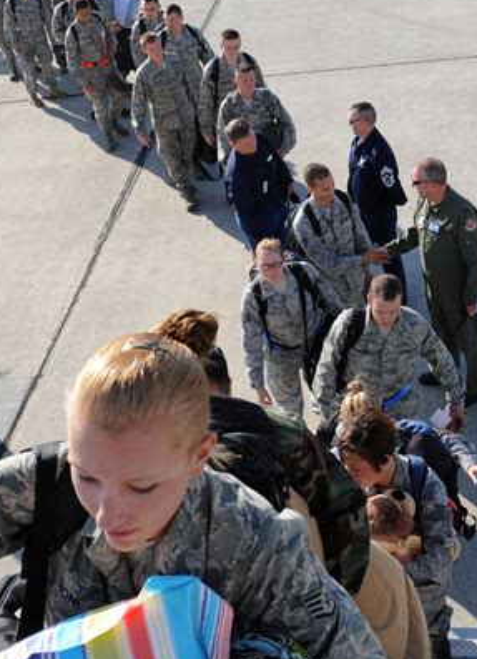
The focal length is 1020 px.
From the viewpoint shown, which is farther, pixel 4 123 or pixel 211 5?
pixel 211 5

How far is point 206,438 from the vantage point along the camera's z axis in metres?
1.74

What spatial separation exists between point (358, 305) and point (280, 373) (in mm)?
1148

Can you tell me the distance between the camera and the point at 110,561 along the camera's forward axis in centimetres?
183

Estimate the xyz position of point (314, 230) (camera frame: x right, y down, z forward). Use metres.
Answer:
(0.54, -0.70, 7.34)

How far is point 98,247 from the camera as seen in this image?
10.3m

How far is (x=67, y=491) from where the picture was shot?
187cm

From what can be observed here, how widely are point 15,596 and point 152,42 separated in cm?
920

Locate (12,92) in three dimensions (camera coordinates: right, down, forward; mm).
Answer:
(-3266, -3410, 14935)

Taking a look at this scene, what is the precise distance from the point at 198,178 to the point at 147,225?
1.23 metres

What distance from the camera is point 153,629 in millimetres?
1578

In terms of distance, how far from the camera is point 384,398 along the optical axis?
6.05 meters

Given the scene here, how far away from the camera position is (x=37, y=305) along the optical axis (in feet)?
30.9

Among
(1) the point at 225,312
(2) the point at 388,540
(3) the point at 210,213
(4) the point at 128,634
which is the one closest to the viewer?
(4) the point at 128,634

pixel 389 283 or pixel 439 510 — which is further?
pixel 389 283

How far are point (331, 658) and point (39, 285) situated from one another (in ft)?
27.1

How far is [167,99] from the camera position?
1067cm

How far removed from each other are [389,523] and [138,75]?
7533mm

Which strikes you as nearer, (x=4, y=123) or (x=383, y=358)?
(x=383, y=358)

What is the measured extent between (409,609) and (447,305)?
4.04 meters

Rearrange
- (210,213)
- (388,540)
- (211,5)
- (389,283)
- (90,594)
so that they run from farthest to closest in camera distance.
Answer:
(211,5) → (210,213) → (389,283) → (388,540) → (90,594)

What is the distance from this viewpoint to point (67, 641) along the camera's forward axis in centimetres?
161

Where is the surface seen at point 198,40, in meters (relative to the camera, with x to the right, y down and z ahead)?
(-0.44, -3.13, 11.40)
